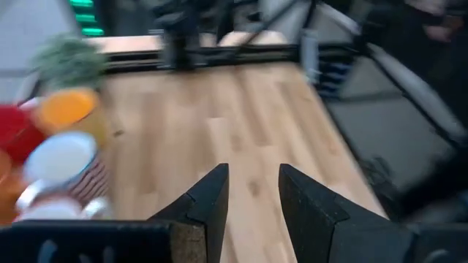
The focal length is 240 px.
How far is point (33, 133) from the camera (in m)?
0.362
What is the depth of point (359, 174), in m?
0.536
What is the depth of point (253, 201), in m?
0.475
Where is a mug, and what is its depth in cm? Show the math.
Position in the image: (66, 169)
Edge pixels: (50, 137), (76, 199)
Apparent size = √((76 - 50)² + (199 - 137)²) = 67 px
True size ≈ 9.8 cm
Distance from the camera = focal length · true size / apparent size = 240 · 9.8 / 67 = 35.1 cm
